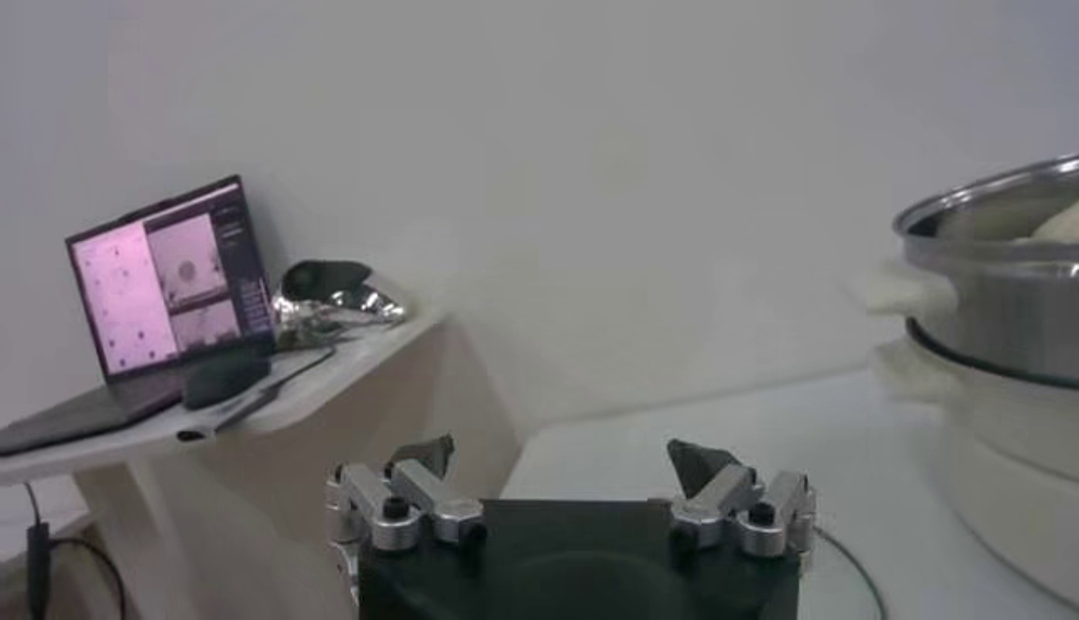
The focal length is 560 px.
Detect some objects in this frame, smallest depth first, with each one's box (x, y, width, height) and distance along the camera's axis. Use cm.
1. shiny silver object: [894, 155, 185, 233]; 27.3 cm
2. white electric steamer pot: [853, 157, 226, 448]; 28.5 cm
3. black computer mouse: [182, 352, 89, 57]; 56.5 cm
4. shiny silver object: [271, 271, 139, 76]; 73.8 cm
5. black laptop: [0, 177, 273, 280]; 84.4 cm

